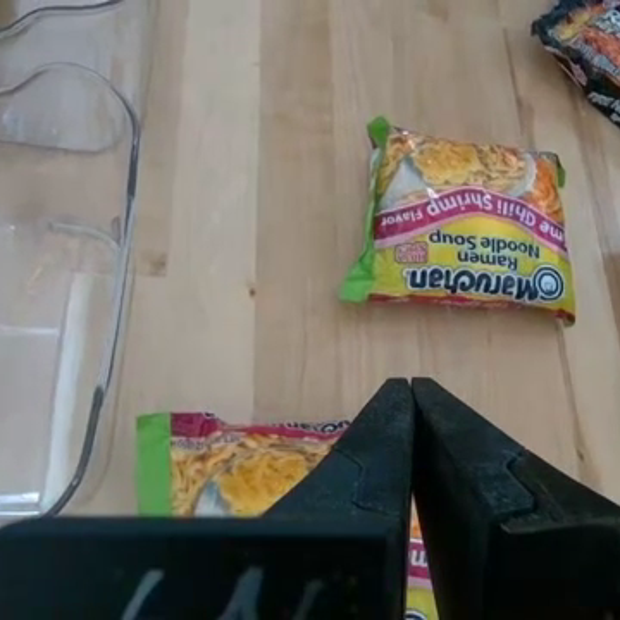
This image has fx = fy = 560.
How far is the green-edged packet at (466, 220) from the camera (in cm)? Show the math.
Actual span ≈ 11.9 cm
Edges: (368, 211), (563, 229)
Apparent span = √((563 − 368)² + (229 − 211)²) = 196 px
Distance = focal length × actual span ÷ apparent span = 560 × 11.9 ÷ 196 = 34.0 cm
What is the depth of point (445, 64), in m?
0.404
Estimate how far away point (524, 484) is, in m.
0.065
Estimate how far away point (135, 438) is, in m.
0.264
